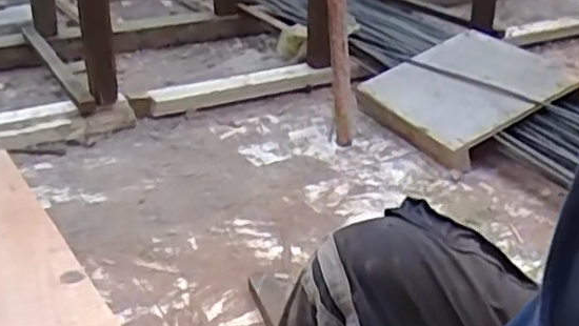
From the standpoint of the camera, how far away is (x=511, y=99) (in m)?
1.657

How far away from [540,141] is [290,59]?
903 millimetres

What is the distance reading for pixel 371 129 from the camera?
1800 mm

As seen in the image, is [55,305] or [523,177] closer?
[55,305]

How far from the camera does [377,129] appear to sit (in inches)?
70.73

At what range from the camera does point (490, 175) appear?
1576mm

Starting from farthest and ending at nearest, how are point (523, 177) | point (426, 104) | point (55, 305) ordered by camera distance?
1. point (426, 104)
2. point (523, 177)
3. point (55, 305)

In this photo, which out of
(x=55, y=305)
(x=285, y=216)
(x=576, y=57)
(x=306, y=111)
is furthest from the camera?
(x=576, y=57)

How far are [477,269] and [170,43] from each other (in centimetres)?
213.3

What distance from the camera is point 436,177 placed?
61.98 inches

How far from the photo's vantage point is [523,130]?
1.613 meters

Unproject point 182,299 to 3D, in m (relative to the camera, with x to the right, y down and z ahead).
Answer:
(-0.178, 0.227, 1.162)

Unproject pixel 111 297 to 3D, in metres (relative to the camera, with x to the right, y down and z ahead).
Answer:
(-0.299, 0.225, 1.170)

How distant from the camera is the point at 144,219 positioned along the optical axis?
1.389 metres

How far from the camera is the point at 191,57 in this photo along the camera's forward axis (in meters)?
2.430

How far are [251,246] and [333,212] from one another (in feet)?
0.688

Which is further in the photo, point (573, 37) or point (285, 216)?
point (573, 37)

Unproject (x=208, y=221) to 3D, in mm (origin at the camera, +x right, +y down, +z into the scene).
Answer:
(-163, 118, 1411)

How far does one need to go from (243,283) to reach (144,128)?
73.8cm

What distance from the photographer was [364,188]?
5.000 ft

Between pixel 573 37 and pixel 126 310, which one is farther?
pixel 573 37

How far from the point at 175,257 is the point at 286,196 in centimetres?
31.8

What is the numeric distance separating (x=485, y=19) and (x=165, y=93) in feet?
3.722
